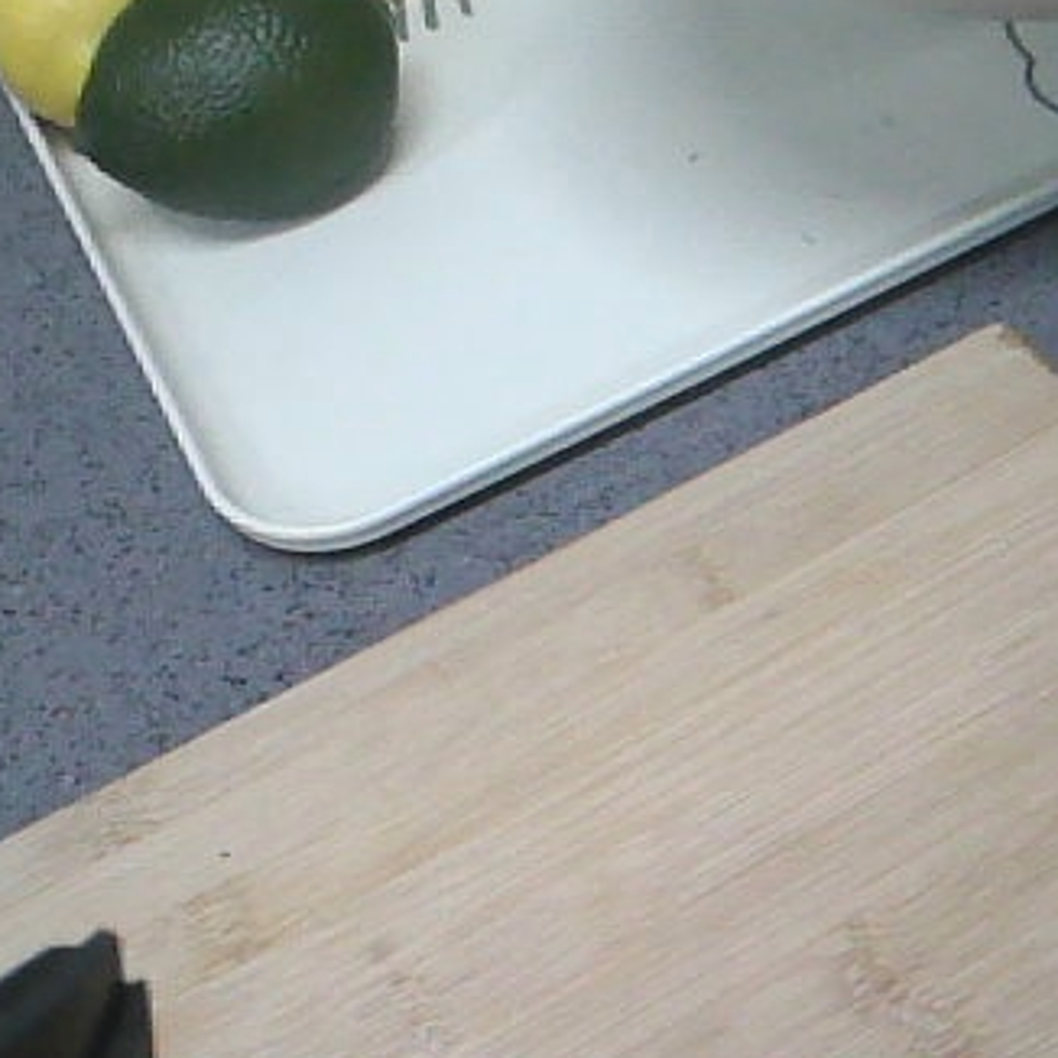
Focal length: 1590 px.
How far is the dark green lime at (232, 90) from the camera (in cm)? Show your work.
Actual span ≈ 8.1 cm
Edge pixels: (82, 90), (397, 90)
Span in the image = 397 − 82 = 315 px
Distance from the camera = focal length × actual span ÷ span in the image = 1590 × 8.1 ÷ 315 = 40.9 cm
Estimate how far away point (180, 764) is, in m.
0.337
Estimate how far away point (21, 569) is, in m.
0.395
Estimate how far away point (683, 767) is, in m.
0.322
